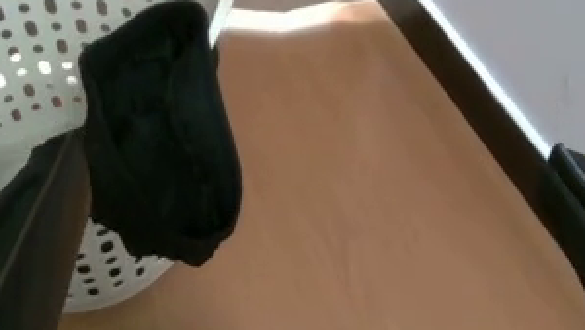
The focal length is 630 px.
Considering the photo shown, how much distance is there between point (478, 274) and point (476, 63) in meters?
0.363

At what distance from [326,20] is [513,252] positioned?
586 millimetres

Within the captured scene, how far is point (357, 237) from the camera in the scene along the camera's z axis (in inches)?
36.40

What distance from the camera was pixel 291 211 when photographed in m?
0.949

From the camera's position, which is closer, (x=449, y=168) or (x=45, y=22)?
(x=45, y=22)

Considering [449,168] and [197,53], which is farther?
[449,168]

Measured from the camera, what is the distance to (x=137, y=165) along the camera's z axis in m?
0.538

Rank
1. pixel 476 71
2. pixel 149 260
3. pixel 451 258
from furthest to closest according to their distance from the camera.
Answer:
pixel 476 71 → pixel 451 258 → pixel 149 260

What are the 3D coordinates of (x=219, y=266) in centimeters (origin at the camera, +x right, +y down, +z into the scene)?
(-10.1, 14.1, 87.7)

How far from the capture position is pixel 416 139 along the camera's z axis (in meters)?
1.061

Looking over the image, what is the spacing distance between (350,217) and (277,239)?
0.375 feet

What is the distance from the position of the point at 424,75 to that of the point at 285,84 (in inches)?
9.99

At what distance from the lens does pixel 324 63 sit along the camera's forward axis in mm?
1181

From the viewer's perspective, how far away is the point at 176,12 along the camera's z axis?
59.5 centimetres

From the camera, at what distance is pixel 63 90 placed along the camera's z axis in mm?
949

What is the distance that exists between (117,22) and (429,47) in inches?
22.51

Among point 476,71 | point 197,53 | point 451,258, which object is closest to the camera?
point 197,53

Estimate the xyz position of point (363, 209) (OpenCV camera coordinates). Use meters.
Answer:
(0.107, 0.067, 0.956)

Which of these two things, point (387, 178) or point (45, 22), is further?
point (387, 178)

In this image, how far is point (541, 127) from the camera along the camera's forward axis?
93.5 centimetres

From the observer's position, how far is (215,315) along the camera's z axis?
82.9 cm

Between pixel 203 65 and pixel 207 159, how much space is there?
0.083 meters

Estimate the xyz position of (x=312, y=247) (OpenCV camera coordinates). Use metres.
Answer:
(0.030, 0.117, 0.907)
